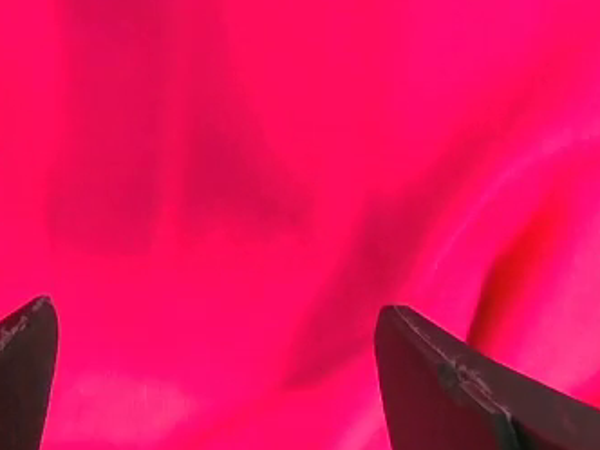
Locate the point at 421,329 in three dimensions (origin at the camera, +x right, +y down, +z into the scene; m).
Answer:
(0.021, 0.019, 0.128)

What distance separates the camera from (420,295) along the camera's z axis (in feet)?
0.61

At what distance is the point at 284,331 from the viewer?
0.18 m

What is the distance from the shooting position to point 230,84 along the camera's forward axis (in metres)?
0.15

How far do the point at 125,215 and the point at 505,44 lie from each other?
95 millimetres

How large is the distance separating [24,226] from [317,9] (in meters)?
0.08

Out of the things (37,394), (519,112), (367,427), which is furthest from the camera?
(367,427)

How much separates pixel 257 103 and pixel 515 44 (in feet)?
0.20

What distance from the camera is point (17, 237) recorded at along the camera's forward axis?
15.4cm

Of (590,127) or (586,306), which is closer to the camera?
(590,127)

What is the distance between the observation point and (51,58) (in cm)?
14.2

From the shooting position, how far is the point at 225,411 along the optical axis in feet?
0.60

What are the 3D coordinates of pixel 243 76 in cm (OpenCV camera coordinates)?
(-1.2, -3.2, 15.3)

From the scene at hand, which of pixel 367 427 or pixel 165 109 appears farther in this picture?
pixel 367 427

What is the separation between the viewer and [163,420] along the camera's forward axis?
0.594 feet

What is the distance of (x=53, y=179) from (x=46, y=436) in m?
0.07

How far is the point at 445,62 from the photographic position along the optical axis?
0.16m

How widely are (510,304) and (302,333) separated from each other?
0.06 m

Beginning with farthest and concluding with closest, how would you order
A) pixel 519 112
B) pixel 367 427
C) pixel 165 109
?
pixel 367 427 > pixel 519 112 > pixel 165 109

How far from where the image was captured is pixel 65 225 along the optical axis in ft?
0.51

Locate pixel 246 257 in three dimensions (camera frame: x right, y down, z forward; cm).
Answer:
(-1.3, 0.8, 16.9)
